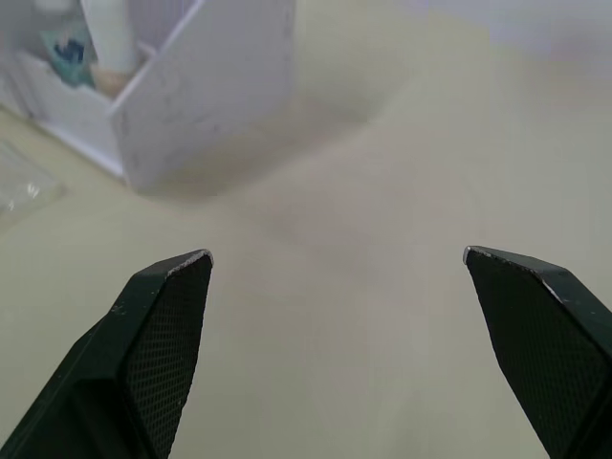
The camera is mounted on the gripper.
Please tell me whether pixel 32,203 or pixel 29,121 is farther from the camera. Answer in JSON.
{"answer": "pixel 29,121"}
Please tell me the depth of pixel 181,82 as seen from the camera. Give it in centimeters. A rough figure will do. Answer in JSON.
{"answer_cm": 25}
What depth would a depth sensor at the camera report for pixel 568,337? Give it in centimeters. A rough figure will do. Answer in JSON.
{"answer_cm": 6}
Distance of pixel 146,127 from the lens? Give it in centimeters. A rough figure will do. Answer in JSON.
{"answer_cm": 25}
